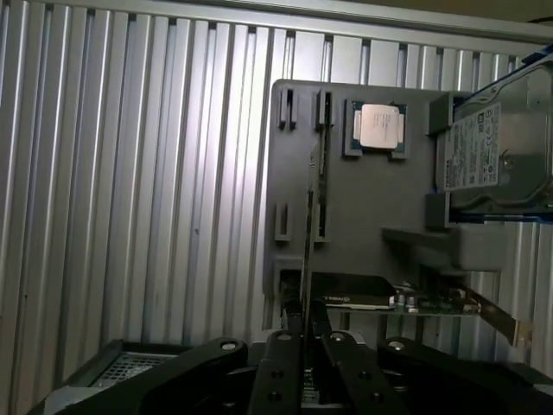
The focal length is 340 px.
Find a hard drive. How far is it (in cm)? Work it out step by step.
Position in the image: (497, 147)
Edge pixels: (494, 83), (494, 214)
Apparent size = 214 - 83 = 131 px
Actual size: about 10.1 cm
Distance = focal length * actual size / apparent size = 340 * 10.1 / 131 = 26.2 cm
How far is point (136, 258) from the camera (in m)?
0.331
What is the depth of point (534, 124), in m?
0.216
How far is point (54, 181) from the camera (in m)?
0.329
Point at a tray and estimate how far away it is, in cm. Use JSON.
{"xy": [371, 208], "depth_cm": 33.9}
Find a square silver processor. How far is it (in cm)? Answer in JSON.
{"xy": [380, 127], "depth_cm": 32.7}
